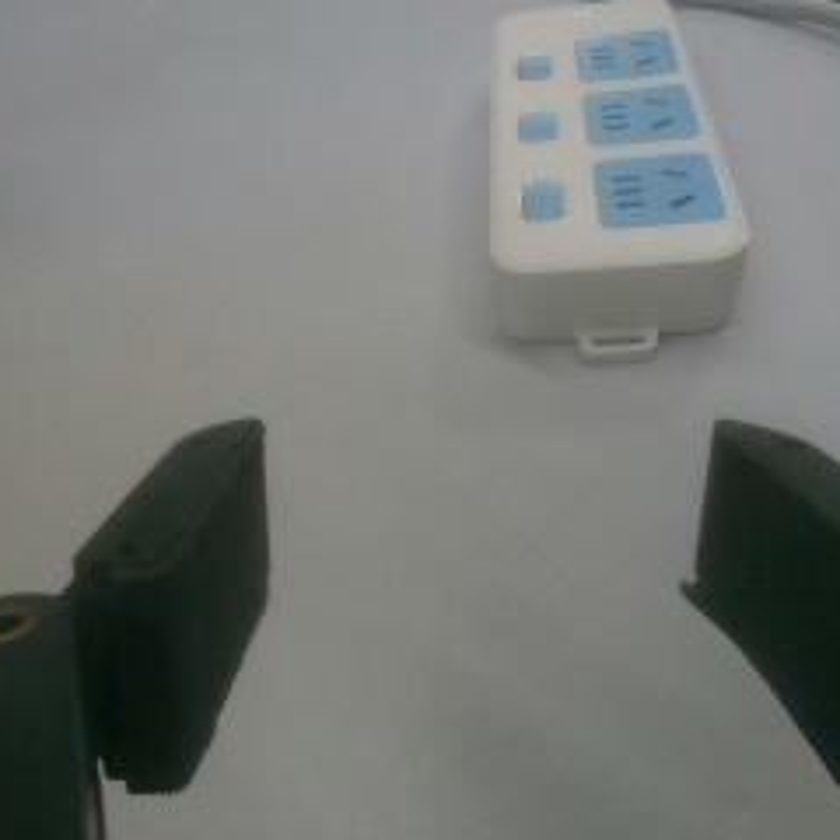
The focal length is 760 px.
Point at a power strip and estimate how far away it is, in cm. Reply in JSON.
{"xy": [617, 215], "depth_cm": 21.8}
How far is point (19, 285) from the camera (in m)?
0.292
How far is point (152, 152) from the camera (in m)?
0.343
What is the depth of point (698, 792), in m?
0.148
